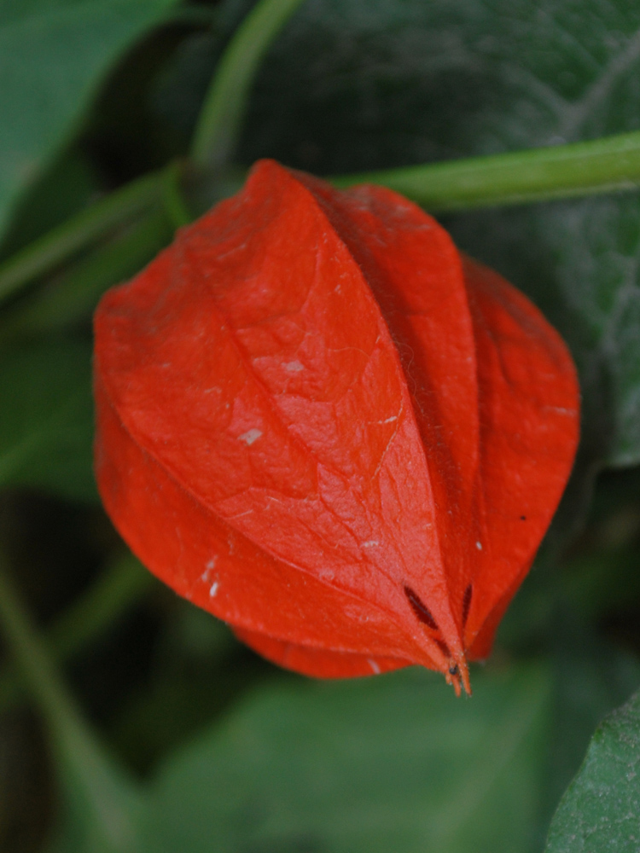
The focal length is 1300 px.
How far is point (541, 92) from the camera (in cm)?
16.5
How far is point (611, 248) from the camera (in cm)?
16.0
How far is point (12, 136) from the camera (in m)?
0.142
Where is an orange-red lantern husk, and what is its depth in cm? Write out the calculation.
Position in the image: (334, 429)
Opposite edges: (184, 229), (491, 638)
Apparent size = sqrt((491 - 184)^2 + (638 - 229)^2) = 511 px
True size: about 5.0 cm
Depth = focal length * true size / apparent size = 1300 * 5.0 / 511 = 12.7 cm
